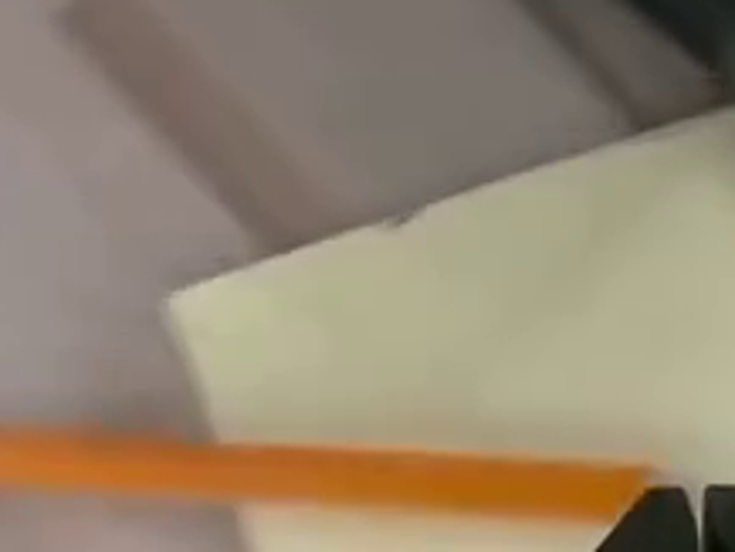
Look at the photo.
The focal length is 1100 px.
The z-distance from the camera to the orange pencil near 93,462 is 15.1 cm.
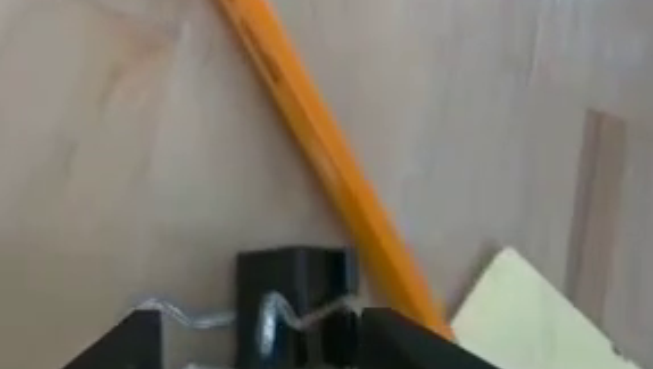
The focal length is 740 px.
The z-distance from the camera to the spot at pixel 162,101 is 12.8 cm.
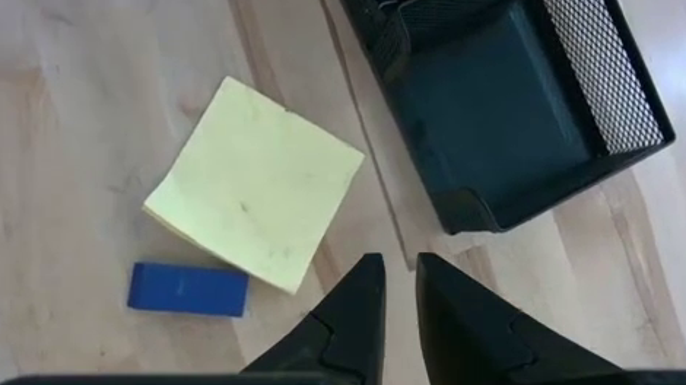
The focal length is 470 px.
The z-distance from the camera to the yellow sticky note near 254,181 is 22.4 cm.
